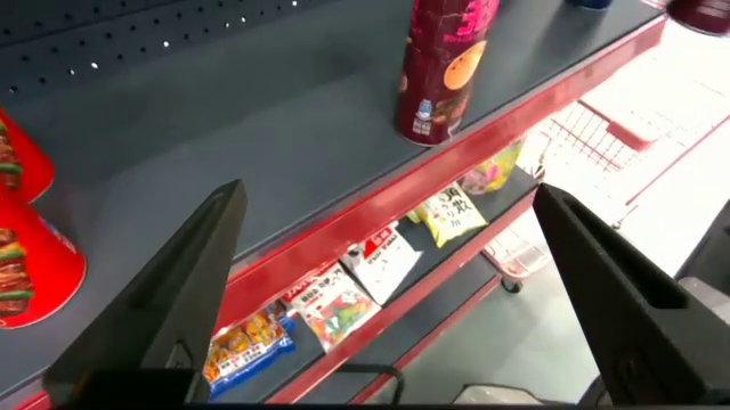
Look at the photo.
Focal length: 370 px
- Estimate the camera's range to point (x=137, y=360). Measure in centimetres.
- 6.5 centimeters from the camera.
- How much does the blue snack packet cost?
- The photo doesn't show a price for it, so I can't tell.
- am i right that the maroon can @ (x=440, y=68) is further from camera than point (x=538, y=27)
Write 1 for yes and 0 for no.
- 0
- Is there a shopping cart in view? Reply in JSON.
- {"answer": "yes"}
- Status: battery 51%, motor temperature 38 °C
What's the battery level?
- 51%
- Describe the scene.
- Two dark gripper fingers reach toward dark store shelves with red front edges. A maroon can and red containers with food pictures stand on the upper shelf, and colourful packets lie on a shelf below. A shopping cart stands on the pale floor at the right.
